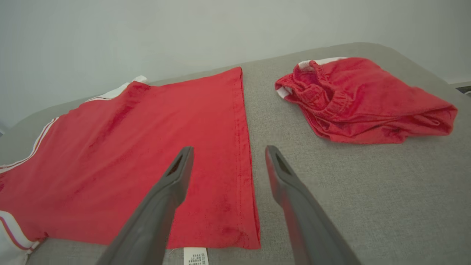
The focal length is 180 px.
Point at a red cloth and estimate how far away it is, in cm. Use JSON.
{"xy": [363, 109], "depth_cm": 19.5}
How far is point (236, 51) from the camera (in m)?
0.559
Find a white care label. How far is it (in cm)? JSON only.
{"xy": [195, 254], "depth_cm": 17.1}
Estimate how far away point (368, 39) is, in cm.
52.9
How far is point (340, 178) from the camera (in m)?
0.189
